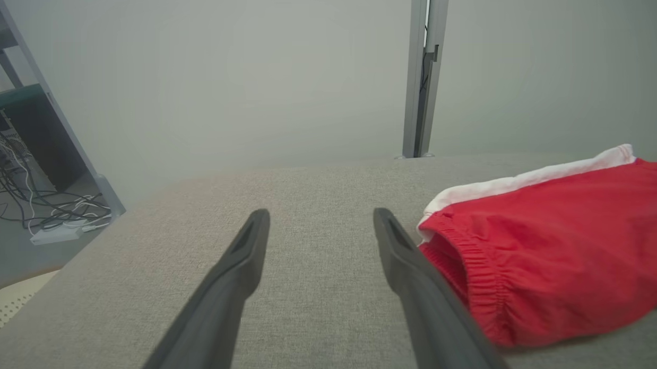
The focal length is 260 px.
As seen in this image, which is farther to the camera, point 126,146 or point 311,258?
point 126,146

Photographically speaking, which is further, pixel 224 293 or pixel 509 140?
pixel 509 140

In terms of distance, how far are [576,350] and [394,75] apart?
0.550 m

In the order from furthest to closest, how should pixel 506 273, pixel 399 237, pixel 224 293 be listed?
pixel 506 273
pixel 399 237
pixel 224 293

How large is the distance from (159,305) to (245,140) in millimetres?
516

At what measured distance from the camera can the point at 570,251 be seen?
0.144 metres

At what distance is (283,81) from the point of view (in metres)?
0.598

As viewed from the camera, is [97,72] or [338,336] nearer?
[338,336]

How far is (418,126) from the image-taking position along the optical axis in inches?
25.79

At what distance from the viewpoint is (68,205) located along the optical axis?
44.67 inches

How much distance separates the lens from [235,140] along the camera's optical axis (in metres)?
0.681

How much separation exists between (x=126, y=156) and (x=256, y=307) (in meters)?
0.733

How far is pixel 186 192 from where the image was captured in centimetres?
39.4

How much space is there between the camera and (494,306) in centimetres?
13.5

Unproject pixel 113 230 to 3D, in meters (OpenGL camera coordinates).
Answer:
(-0.282, -0.061, -0.333)

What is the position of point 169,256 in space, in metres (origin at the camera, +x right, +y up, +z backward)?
(-0.165, -0.075, -0.268)

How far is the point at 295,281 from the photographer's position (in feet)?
0.725

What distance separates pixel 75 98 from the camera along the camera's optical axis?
0.610m

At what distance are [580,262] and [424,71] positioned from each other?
1.786 feet

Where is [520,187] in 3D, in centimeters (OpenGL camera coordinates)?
(18.5, -0.3, -25.1)

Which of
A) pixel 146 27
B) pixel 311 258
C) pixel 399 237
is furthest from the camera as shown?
pixel 146 27

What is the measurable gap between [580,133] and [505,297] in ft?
2.402

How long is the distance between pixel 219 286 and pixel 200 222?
0.277 meters
